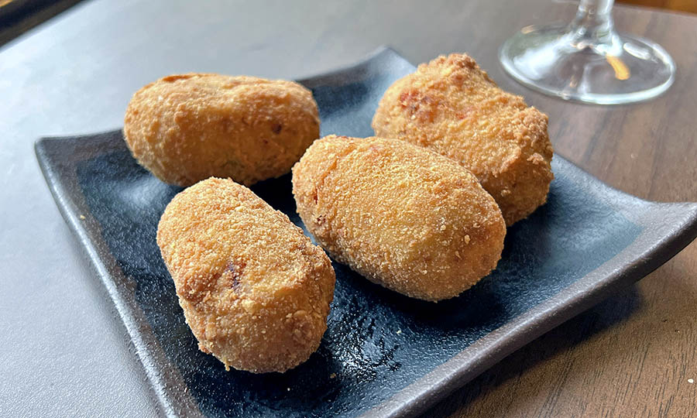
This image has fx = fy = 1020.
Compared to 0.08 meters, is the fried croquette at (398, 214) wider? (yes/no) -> no
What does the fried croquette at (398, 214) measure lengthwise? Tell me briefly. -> My estimate is 0.061 meters.
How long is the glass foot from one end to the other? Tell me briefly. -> About 0.069 meters, I think.
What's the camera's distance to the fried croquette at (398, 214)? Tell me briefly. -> About 0.278 meters.
